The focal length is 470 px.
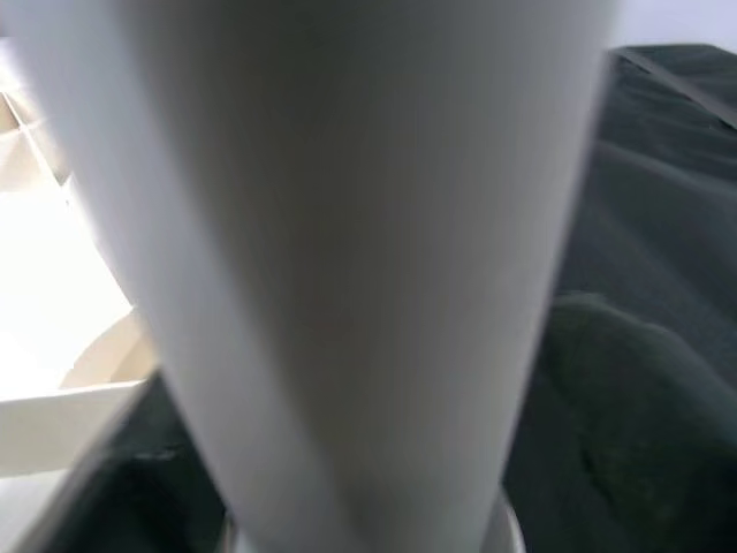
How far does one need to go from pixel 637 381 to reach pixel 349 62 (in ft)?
0.18

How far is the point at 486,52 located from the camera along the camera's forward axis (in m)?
0.04

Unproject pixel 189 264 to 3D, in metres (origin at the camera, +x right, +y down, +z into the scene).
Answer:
(-0.020, -0.001, 0.053)

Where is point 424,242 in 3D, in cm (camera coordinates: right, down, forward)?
(0.5, -0.3, 4.5)

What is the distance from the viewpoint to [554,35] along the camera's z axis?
44 millimetres

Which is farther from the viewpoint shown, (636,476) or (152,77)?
(636,476)

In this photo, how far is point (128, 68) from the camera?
0.138 feet

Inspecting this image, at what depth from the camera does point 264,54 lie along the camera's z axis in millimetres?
38

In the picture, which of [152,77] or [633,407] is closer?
[152,77]

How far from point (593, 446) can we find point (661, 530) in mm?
12

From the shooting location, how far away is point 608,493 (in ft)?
0.23

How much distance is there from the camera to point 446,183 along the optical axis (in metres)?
0.04

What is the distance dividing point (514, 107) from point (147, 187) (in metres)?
0.04

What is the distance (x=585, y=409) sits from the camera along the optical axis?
70 millimetres

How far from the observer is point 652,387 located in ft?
0.20

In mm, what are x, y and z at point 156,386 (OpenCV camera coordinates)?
(-29, 16, 64)

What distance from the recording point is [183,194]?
0.156 feet

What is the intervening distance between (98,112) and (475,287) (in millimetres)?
42

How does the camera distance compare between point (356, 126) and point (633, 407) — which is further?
point (633, 407)

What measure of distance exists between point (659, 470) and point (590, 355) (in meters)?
0.02
